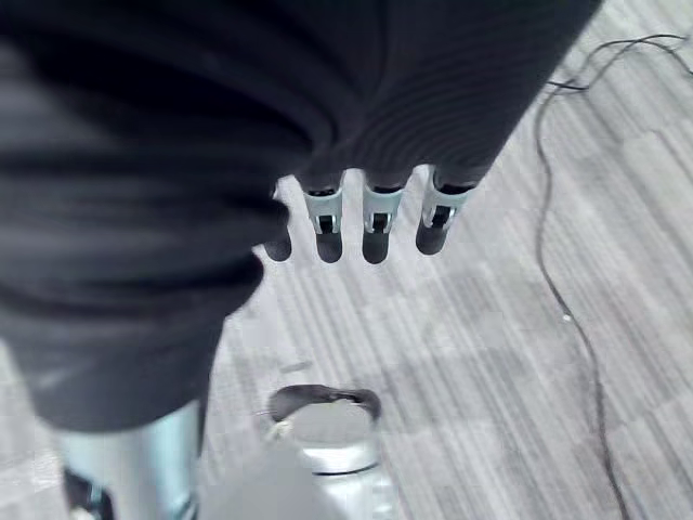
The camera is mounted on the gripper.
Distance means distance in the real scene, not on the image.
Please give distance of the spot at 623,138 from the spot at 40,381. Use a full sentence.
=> The spot at 40,381 lies at a distance from the spot at 623,138 of about 91.2 cm.
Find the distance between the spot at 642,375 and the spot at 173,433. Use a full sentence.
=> The actual distance between the spot at 642,375 and the spot at 173,433 is close to 77.2 cm.
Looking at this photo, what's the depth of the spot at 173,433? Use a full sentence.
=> Along the camera's viewing axis, the spot at 173,433 is 7.9 cm out.
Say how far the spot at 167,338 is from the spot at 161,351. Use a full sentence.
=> The spot at 167,338 and the spot at 161,351 are 0.3 cm apart.
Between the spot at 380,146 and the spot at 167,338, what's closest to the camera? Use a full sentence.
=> Comparing how far the spot at 380,146 and the spot at 167,338 are from the camera, the nearer is the spot at 167,338.
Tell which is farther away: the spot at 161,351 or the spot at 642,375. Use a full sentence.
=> From the camera's viewpoint, the farther of the spot at 161,351 and the spot at 642,375 is the spot at 642,375.
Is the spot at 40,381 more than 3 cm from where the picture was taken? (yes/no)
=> Yes.
